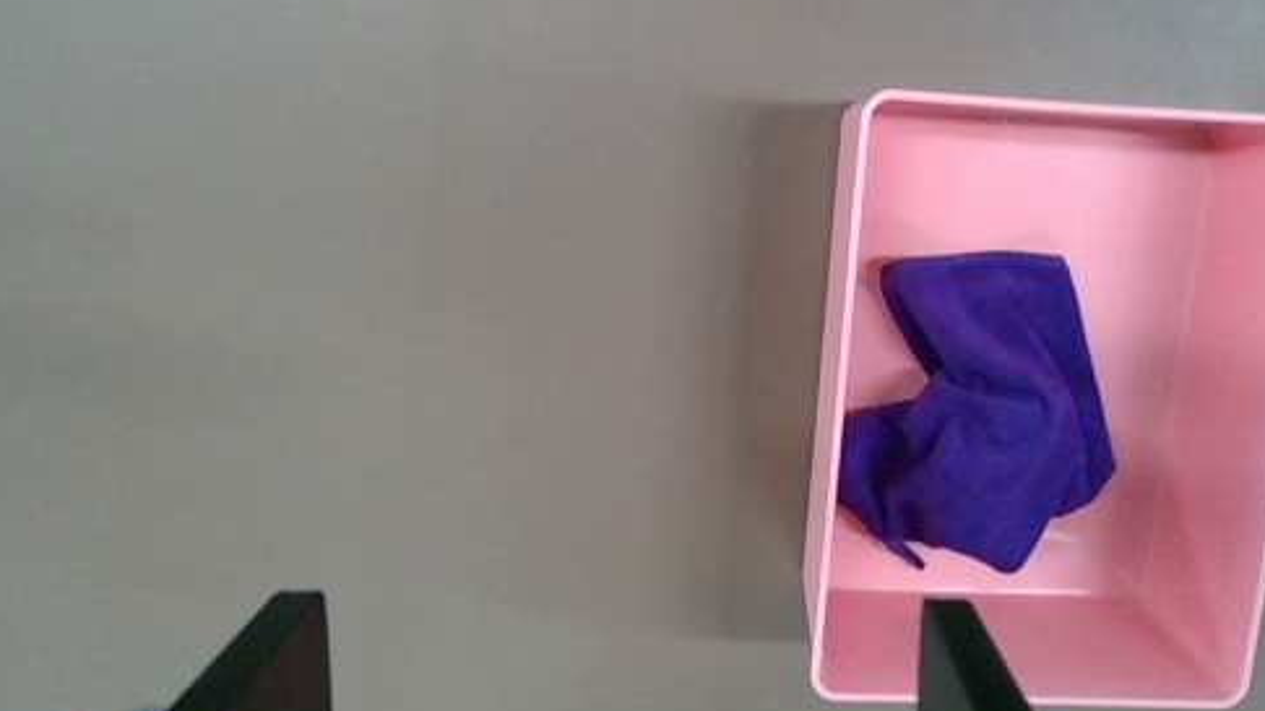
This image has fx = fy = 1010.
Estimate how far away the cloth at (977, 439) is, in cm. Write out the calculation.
True span ~ 17.2 cm
Edges: (971, 556), (989, 255)
Span in the image = sqrt((989 - 971)**2 + (556 - 255)**2) = 302 px
Distance = focal length * true span / span in the image = 1010 * 17.2 / 302 = 57.5 cm
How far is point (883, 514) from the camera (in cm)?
59.7
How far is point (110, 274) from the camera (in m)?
0.573
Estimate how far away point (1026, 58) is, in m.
0.575
